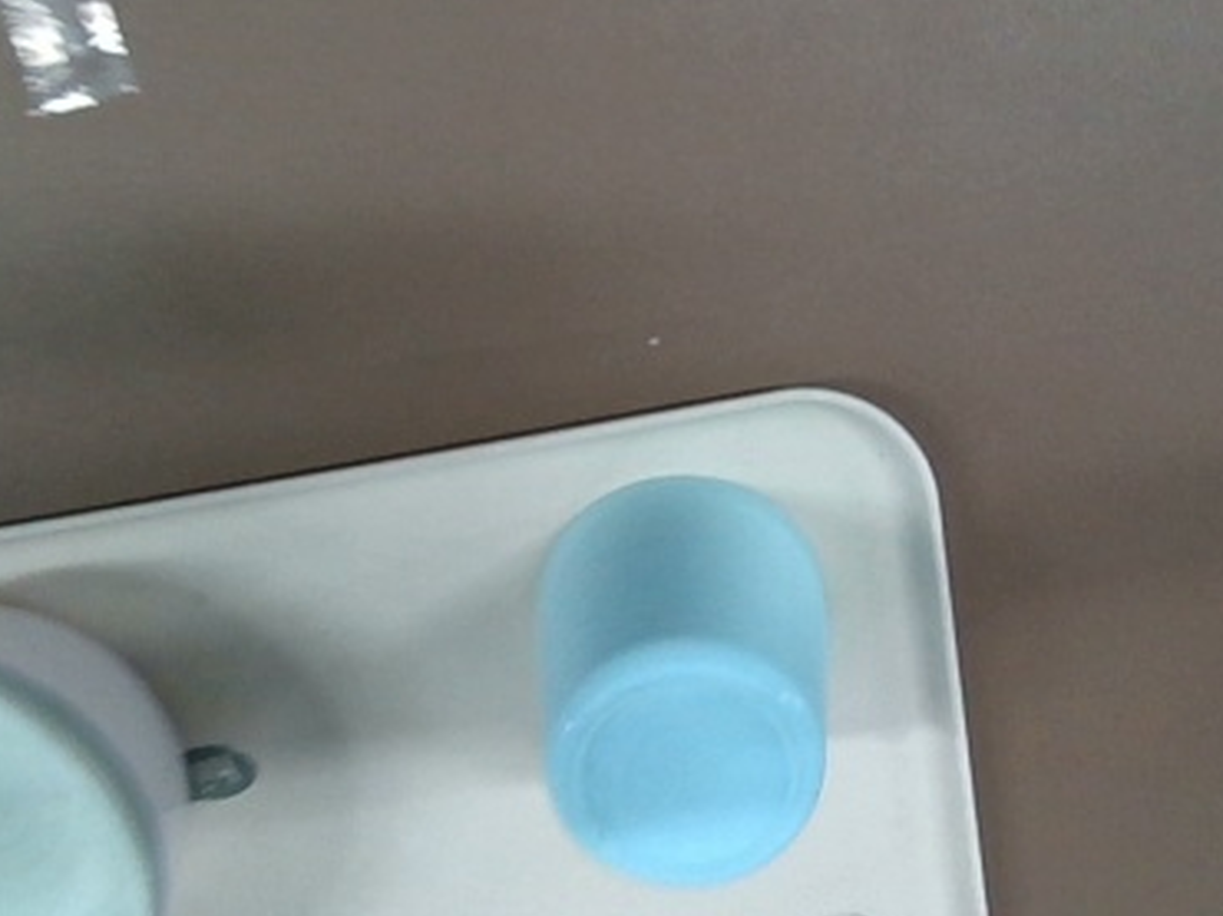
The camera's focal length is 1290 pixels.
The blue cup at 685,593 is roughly six centimetres across.
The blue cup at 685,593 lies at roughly twenty-seven centimetres from the camera.
